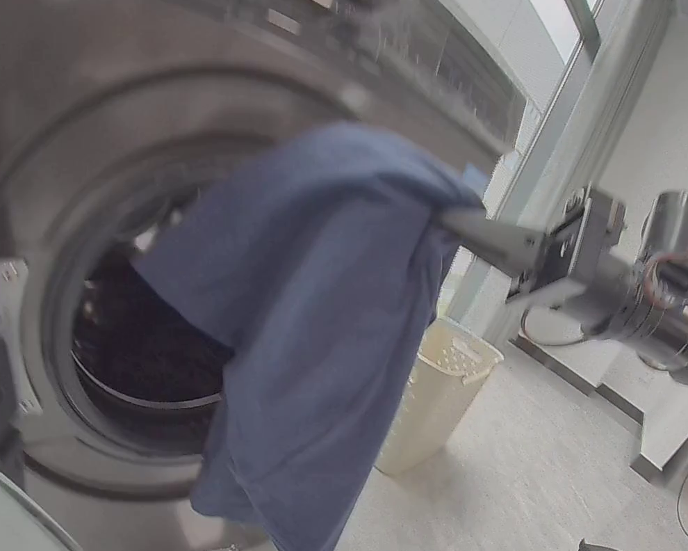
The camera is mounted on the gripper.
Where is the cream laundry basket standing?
It is on the floor next to the washing machine.
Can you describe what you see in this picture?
A robot gripper is holding a blue cloth in front of the open door of a grey front-loading machine, with a pale basket on the floor behind it.
Under 9.8 centimeters from the camera, the hanging garment @ (303, 323)? True or false?
false
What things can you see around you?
Washing machine, blue cloth, robot gripper, plastic basket, curtain, window
